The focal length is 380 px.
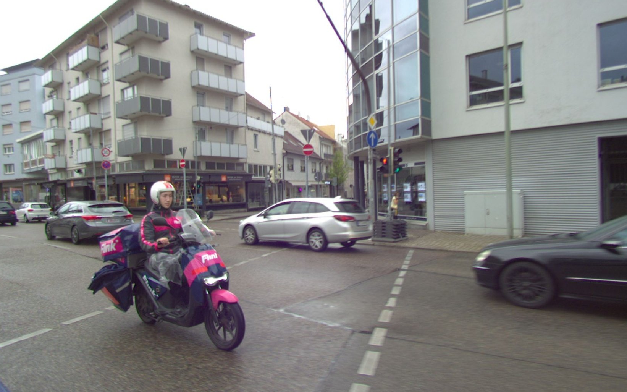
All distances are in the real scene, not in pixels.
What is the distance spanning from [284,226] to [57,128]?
38781 millimetres

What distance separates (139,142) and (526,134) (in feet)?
76.0

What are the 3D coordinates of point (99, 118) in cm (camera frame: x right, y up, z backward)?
(-1843, 650, -3167)

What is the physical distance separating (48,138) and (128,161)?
49.1ft

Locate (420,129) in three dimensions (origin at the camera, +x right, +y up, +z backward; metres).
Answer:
(3.77, 2.29, -13.75)

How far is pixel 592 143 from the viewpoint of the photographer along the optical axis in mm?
11861

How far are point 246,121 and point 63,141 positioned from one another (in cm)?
1932

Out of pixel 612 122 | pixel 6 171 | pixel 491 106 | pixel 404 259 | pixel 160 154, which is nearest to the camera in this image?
pixel 404 259

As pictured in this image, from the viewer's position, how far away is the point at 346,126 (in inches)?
886

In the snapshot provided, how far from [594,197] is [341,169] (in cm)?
4055

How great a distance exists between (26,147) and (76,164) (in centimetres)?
2177

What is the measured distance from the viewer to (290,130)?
184 ft

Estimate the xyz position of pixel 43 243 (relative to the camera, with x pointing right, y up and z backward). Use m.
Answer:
(-10.08, -1.74, -13.68)

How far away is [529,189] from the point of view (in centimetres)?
1287

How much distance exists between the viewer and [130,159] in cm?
2893

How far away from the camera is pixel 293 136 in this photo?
55740 mm

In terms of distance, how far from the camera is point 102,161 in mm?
31632

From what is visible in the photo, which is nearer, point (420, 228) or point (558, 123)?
point (558, 123)

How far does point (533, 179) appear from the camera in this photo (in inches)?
505

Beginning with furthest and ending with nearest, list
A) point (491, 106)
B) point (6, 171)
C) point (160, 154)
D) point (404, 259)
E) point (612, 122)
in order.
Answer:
point (6, 171) > point (160, 154) > point (491, 106) > point (612, 122) > point (404, 259)

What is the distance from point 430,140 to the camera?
47.7 ft

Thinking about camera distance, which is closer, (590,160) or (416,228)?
(590,160)

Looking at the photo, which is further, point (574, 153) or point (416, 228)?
point (416, 228)
